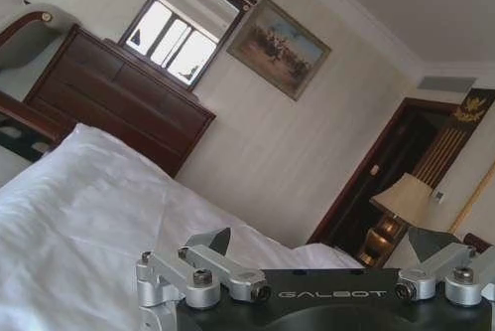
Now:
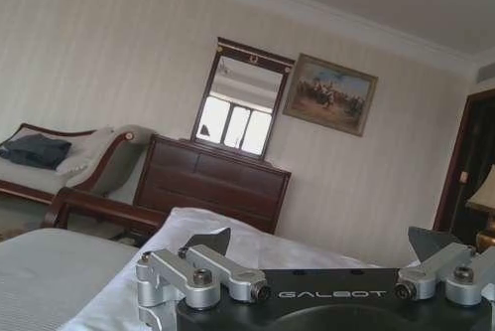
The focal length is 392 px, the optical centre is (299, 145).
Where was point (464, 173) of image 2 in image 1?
[376, 167]
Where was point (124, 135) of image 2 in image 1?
[40, 14]
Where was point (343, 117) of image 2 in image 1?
[285, 77]
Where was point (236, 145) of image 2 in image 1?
[164, 62]
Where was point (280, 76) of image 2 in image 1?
[236, 11]
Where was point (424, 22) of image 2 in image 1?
[394, 13]
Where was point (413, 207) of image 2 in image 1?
[320, 182]
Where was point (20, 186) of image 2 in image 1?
out of view
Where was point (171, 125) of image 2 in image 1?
[98, 19]
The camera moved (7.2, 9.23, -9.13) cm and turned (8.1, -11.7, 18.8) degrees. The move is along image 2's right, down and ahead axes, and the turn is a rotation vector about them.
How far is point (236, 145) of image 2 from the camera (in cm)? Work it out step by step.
Match in image 1: (164, 62)
Lens distortion: small
With the camera's turn undone = (164, 62) rotated by (-8.1, 11.7, -18.8) degrees = (239, 153)
Shift in y = 153 − 145 = 8 px, too small to triangulate
Estimated depth ≈ 361.5 cm
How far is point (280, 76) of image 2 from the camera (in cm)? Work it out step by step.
Match in image 1: (236, 11)
Lens distortion: small
With the camera's turn undone = (236, 11) rotated by (-8.1, 11.7, -18.8) degrees = (287, 85)
Shift in y = 85 − 76 = 9 px, too small to triangulate
Estimated depth ≈ 368.2 cm
